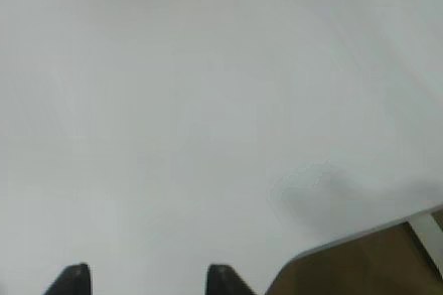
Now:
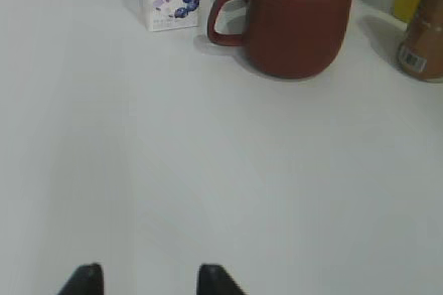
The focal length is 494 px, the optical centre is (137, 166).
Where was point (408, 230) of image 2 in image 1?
[263, 99]
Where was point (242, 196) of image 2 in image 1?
[109, 100]
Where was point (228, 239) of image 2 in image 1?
[103, 147]
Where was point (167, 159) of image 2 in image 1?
[25, 75]
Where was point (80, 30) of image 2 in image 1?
out of view
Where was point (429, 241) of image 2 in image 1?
[282, 106]
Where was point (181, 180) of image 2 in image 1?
[45, 96]
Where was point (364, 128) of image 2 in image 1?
[215, 2]
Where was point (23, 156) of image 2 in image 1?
out of view
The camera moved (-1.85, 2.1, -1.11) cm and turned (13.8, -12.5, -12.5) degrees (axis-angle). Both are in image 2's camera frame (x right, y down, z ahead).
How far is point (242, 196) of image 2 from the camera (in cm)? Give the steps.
Same point in image 1: (109, 100)
Lens distortion: small
Without the rotation = (109, 100) rotated by (-13.8, 12.5, 12.5) degrees = (219, 226)
Parallax in y = 226 - 196 = 30 px
Pixels from centre = 226 - 166 = 60 px
Depth = (focal length * move down - pixels from centre * move ahead) / parallax = (494 * 2.1 - 60 * (-1.11)) / 30 = (1037.4 - (-66.6)) / 30 = 1104 / 30 = 36.8 cm
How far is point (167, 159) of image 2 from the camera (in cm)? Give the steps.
Same point in image 1: (25, 75)
Lens distortion: small
Without the rotation = (25, 75) rotated by (-13.8, 12.5, 12.5) degrees = (144, 186)
Parallax in y = 186 - 159 = 27 px
Pixels from centre = 186 - 166 = 20 px
Depth = (focal length * move down - pixels from centre * move ahead) / parallax = (494 * 2.1 - 20 * (-1.11)) / 27 = (1037.4 - (-22.2)) / 27 = 1059.6 / 27 = 39.2 cm
